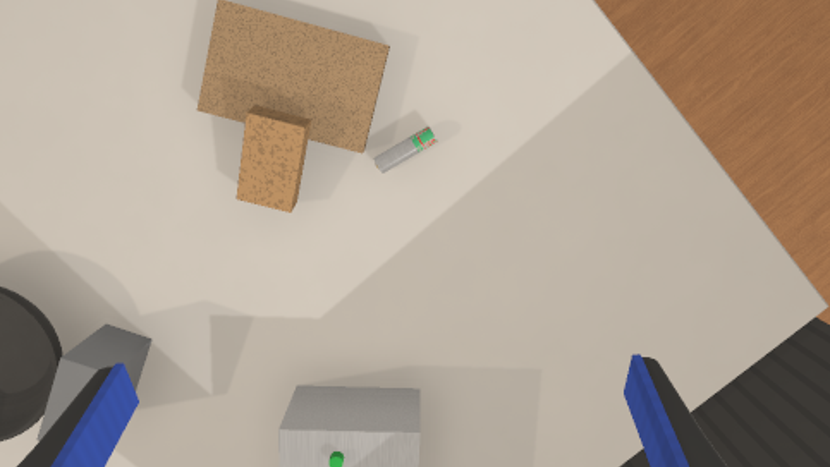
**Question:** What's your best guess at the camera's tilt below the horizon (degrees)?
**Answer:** approximately 76 degrees

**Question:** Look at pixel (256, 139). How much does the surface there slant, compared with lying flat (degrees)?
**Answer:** approximately 16 degrees

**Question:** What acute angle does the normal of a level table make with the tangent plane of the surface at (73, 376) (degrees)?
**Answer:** approximately 90 degrees

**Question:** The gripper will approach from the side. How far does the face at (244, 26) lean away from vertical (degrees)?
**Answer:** approximately 90 degrees

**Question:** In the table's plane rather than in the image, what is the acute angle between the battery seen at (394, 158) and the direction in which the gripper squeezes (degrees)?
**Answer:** approximately 29 degrees

